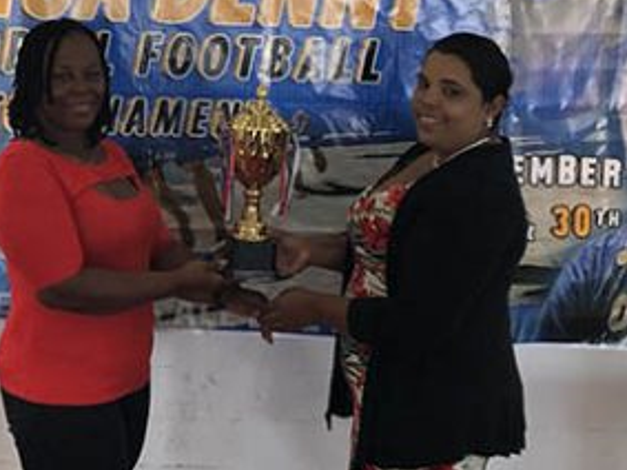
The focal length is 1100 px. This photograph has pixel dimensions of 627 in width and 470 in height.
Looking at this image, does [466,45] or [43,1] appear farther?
[43,1]

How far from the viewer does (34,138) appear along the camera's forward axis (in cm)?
194

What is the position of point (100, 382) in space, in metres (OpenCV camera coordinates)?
(-0.38, 0.27, 1.99)

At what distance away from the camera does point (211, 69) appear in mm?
2415

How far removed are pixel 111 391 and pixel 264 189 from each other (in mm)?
650

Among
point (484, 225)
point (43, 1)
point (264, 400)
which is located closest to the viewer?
point (484, 225)

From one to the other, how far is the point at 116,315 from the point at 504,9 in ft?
3.63

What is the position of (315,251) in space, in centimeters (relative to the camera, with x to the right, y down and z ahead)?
(0, 3, 229)

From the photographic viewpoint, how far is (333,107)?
96.7 inches

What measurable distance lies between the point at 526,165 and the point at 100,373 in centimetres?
110

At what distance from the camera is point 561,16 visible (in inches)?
97.7

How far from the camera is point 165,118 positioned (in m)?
2.42

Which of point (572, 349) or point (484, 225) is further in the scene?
point (572, 349)

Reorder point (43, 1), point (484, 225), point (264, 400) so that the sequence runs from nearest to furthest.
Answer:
point (484, 225) → point (43, 1) → point (264, 400)

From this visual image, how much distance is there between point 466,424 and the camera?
1.99m

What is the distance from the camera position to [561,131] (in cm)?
253

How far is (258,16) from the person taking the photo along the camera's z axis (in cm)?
240

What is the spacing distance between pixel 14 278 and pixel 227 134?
0.66 m

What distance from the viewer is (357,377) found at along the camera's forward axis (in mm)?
2206

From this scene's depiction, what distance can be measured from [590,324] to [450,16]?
0.77 metres

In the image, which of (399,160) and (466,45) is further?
(399,160)

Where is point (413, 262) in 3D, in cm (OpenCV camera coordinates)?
(17, 4, 190)

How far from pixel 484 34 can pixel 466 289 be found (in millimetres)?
786
